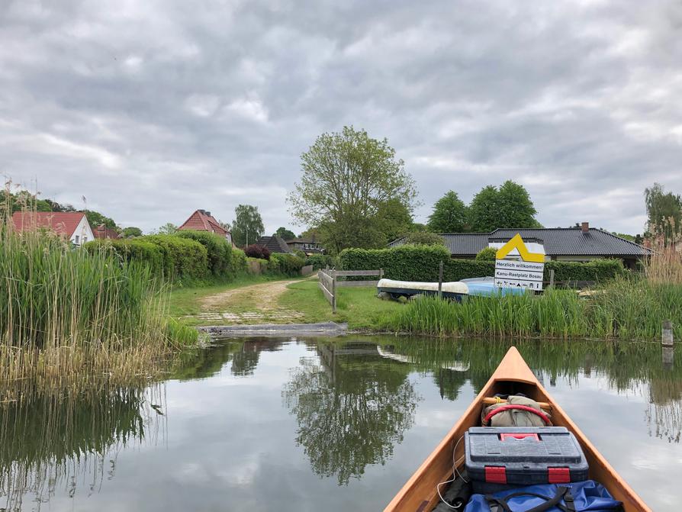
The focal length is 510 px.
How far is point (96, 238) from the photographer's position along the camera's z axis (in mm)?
10297

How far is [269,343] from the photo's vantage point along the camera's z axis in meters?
11.0

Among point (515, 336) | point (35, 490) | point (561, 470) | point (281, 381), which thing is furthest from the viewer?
point (515, 336)

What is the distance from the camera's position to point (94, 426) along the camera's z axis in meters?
5.19

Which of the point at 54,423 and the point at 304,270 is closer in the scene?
the point at 54,423

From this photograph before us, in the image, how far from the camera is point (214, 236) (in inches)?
977

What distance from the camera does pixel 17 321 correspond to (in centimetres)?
639

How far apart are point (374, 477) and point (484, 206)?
6186 cm

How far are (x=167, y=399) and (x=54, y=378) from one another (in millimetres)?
1466

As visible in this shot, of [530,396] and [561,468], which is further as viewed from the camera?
[530,396]

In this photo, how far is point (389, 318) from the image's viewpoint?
13016 millimetres

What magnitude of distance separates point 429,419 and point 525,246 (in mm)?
7781

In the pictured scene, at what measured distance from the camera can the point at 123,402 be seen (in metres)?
6.07

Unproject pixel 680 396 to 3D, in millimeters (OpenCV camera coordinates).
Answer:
(4412, 1822, 6621)

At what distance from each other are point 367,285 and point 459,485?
17282 millimetres

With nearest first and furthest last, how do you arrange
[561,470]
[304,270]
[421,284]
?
[561,470]
[421,284]
[304,270]

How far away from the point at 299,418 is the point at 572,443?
2982 millimetres

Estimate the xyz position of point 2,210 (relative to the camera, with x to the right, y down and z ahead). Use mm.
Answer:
(-4524, -612, 6820)

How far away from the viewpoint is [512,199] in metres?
61.8

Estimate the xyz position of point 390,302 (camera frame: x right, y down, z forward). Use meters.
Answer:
(1.60, 1.49, 16.28)

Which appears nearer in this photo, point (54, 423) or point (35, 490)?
point (35, 490)

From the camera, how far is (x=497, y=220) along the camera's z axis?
202ft

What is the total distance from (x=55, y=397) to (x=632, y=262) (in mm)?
44671
